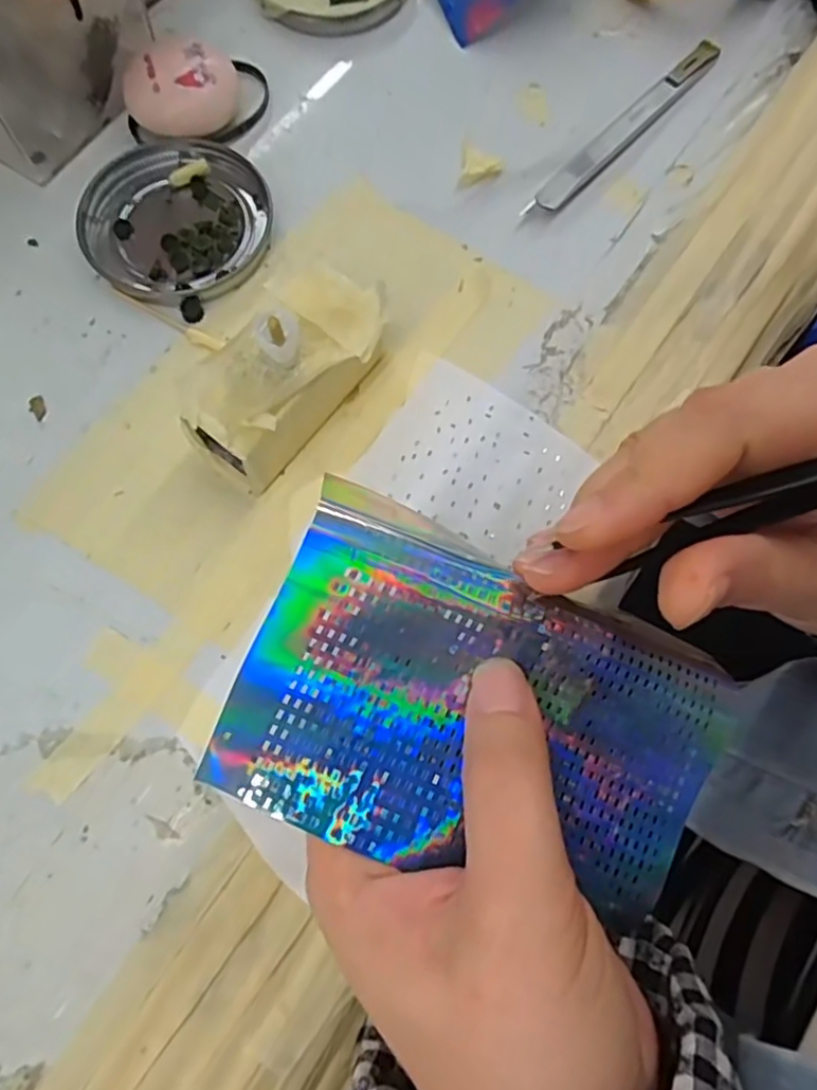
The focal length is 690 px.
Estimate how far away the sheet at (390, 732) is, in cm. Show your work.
Opposite edges: (255, 636), (684, 831)
Actual size across the line of sight ≈ 11.8 cm
Apparent size = √((684 − 255)² + (831 − 636)²) = 471 px
Depth = focal length × actual size / apparent size = 690 × 11.8 / 471 = 17.3 cm
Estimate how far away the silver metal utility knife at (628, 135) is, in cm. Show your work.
Opposite edges: (520, 217), (713, 43)
Actual size across the line of sight ≈ 11.7 cm
Apparent size = √((713 − 520)² + (217 − 43)²) = 260 px
Depth = focal length × actual size / apparent size = 690 × 11.7 / 260 = 31.0 cm
